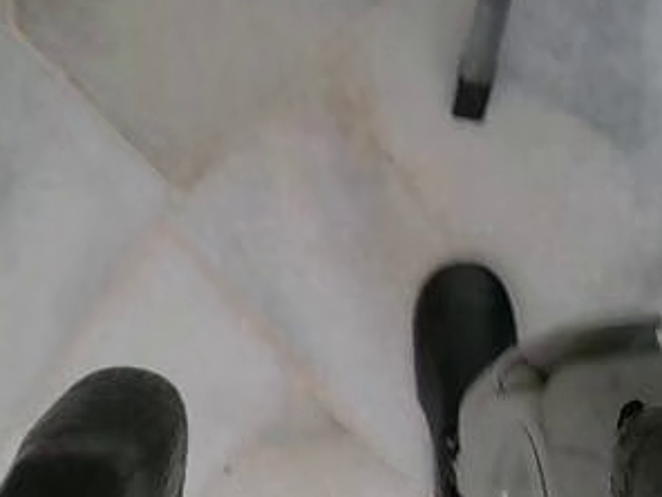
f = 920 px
Of the spot at 562,352 and the spot at 14,399, the lower depth value goes to the spot at 562,352.
The depth at the spot at 414,130 is 0.632 meters.
The distance between the lens and the spot at 448,61 is 0.629 meters.
Judging by eye, the spot at 305,119 is 0.637 meters from the camera.
The segment joining the spot at 305,119 and the spot at 414,130 has a length of 0.076 meters.
The distance from the camera to the spot at 244,122 is 0.641 meters.
The real-world distance between the spot at 244,122 and the spot at 562,352 is approximately 0.359 meters.
